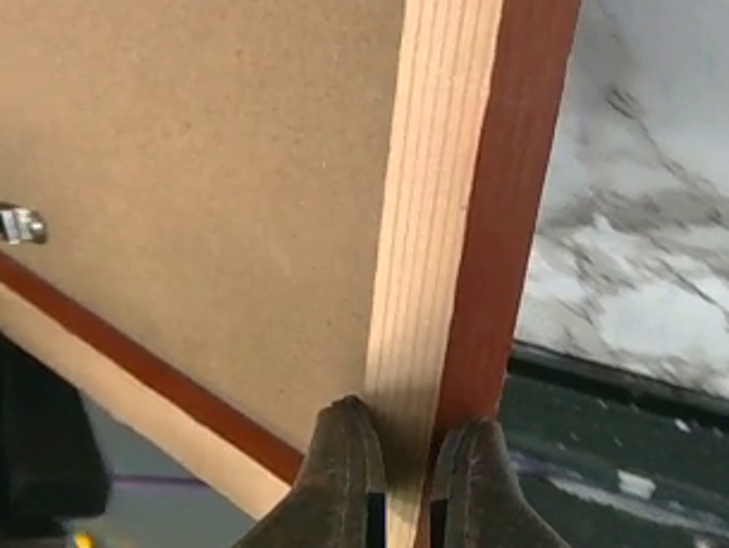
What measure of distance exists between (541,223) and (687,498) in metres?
0.154

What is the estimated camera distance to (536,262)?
353 millimetres

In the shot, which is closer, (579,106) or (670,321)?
(579,106)

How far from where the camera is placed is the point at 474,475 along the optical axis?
10.8 cm

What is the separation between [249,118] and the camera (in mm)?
149

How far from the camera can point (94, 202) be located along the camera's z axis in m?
0.188

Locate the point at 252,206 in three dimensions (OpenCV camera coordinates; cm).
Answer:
(-1.8, -1.1, 15.5)

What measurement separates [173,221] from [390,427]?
63 mm

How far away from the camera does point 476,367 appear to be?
12.8 cm

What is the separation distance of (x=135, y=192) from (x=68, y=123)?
2.1 centimetres

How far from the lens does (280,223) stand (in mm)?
151

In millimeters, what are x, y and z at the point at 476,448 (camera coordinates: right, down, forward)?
(15, 22, 119)

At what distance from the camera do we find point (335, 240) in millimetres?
142

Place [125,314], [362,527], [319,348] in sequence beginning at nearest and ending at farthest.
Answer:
[362,527]
[319,348]
[125,314]

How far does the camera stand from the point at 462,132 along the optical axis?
0.106 metres

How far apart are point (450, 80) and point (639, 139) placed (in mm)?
202

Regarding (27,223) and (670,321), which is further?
(670,321)

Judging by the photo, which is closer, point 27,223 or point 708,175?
point 27,223

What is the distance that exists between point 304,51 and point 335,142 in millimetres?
13

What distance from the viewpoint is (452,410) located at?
5.06 inches

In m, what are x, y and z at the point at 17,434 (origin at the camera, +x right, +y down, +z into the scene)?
(-0.078, 0.037, 0.221)

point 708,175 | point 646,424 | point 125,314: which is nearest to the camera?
point 125,314

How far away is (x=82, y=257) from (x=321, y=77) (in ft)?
0.282
